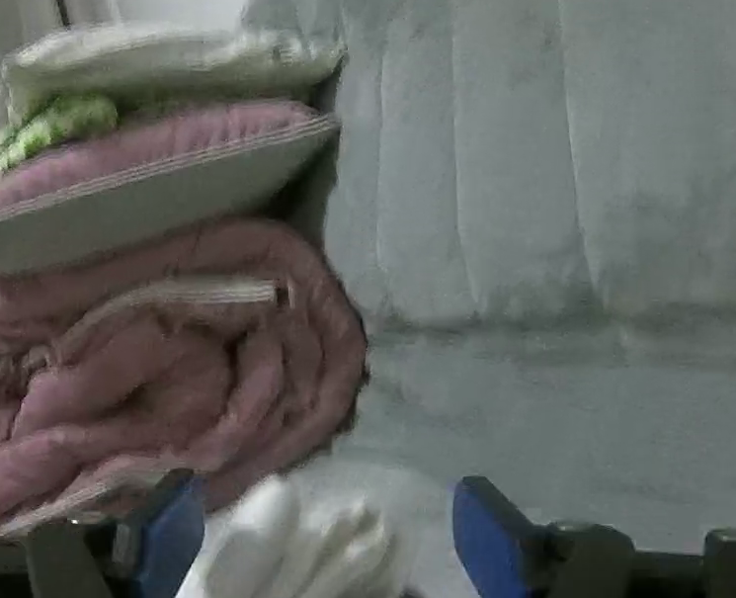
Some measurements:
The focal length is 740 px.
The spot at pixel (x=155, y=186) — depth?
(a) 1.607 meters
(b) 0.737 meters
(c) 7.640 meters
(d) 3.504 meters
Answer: (b)
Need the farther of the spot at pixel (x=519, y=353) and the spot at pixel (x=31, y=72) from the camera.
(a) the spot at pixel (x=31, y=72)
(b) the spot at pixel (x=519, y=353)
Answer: (a)
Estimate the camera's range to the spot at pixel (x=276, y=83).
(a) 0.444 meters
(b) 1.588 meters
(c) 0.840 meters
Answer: (c)
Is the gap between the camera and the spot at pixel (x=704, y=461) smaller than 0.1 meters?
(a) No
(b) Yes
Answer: (a)
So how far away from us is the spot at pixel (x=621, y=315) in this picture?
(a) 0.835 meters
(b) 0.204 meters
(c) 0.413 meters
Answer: (c)
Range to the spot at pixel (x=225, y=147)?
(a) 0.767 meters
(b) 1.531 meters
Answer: (a)
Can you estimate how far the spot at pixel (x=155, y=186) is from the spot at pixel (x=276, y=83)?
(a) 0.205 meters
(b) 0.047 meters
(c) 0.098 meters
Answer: (a)
